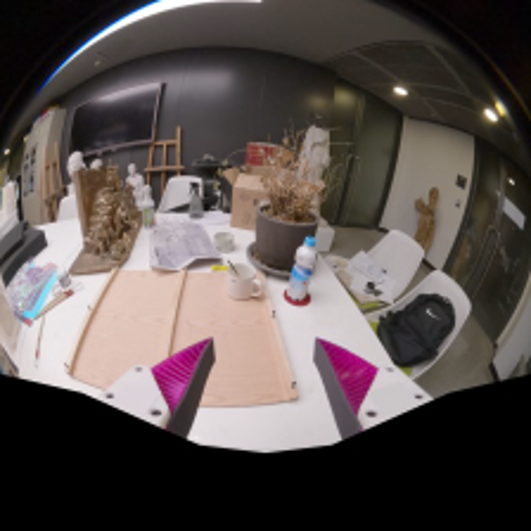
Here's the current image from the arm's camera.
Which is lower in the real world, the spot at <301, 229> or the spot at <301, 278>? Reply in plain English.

The spot at <301, 278> is lower.

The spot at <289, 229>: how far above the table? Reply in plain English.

It's 18.6 cm up.

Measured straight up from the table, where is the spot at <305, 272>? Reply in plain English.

Its height is 11.3 cm.

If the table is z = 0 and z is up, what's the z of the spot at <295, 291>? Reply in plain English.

Its height is 4.1 cm.

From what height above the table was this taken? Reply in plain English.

It's 43.1 cm up.

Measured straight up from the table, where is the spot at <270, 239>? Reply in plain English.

Its height is 13.2 cm.

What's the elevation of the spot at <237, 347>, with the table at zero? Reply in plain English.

Its height is 0.0 cm.

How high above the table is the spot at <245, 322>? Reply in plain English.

It's 0.0 cm up.

